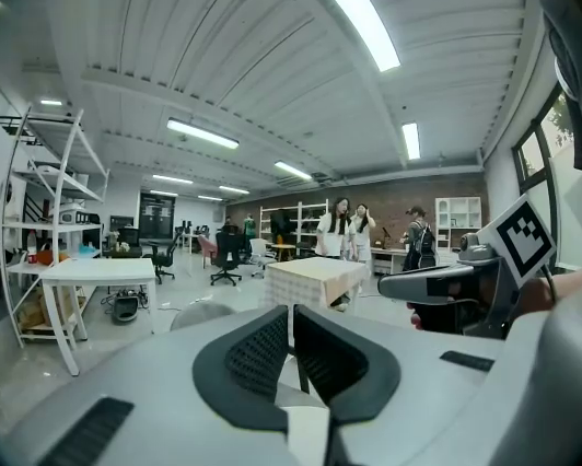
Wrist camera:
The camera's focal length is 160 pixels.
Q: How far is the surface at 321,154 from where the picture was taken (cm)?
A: about 371.6 centimeters
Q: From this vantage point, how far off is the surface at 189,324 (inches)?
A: about 20.9 inches
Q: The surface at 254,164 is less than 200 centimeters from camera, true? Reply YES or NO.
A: NO
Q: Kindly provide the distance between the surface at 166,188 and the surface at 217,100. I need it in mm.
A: about 4191 millimeters
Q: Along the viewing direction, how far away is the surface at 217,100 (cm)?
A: about 189.5 centimeters
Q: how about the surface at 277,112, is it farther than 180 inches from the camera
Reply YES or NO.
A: NO
